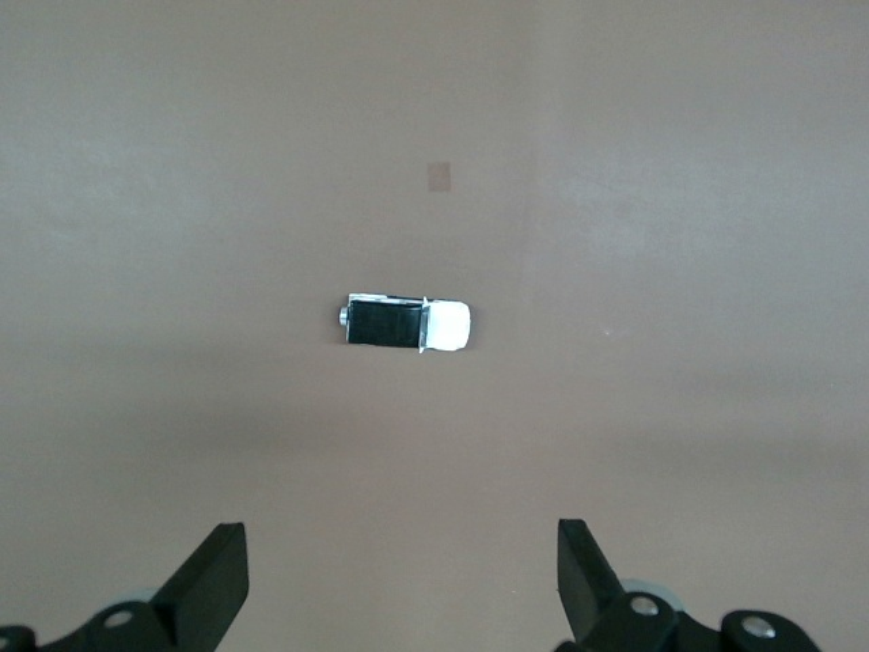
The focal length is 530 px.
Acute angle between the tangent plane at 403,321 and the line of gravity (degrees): 85
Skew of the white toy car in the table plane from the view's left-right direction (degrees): 4
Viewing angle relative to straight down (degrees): 7
